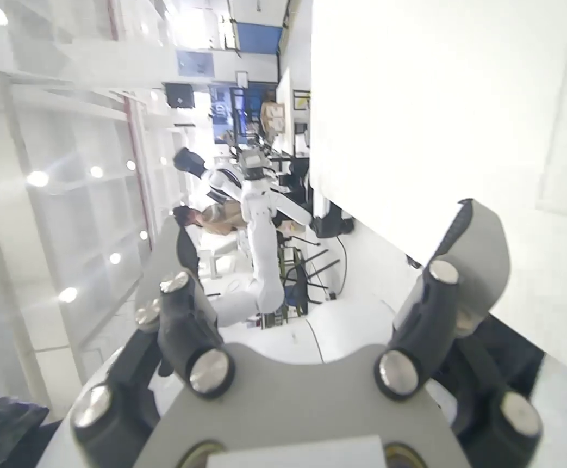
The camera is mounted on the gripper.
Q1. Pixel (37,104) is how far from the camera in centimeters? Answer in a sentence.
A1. The camera is 402 cm from pixel (37,104).

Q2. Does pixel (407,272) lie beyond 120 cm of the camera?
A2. Yes.

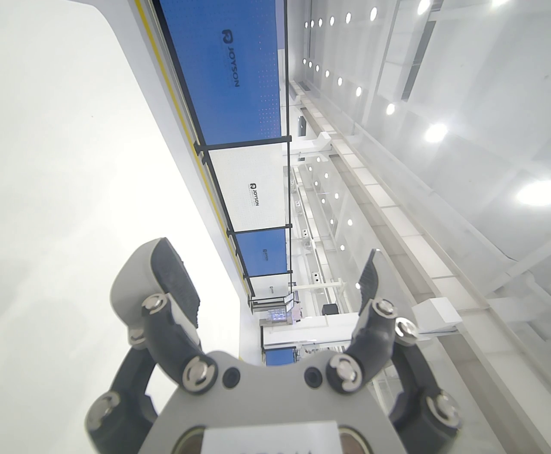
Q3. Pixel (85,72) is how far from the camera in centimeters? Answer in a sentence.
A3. The camera is 21 cm from pixel (85,72).

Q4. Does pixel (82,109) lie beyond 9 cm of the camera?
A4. Yes.

